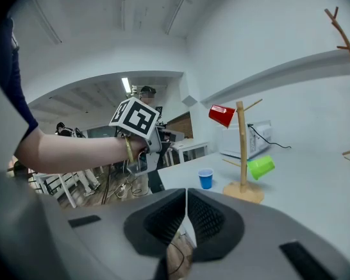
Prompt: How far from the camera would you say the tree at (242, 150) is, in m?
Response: 0.270

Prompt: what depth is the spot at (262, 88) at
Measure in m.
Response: 0.725

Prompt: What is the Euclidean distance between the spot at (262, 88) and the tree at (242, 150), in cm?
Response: 103.0

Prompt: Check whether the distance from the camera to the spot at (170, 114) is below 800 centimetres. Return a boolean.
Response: true

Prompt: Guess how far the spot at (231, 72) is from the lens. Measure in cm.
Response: 92.0

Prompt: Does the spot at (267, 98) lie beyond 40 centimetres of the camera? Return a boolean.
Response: true

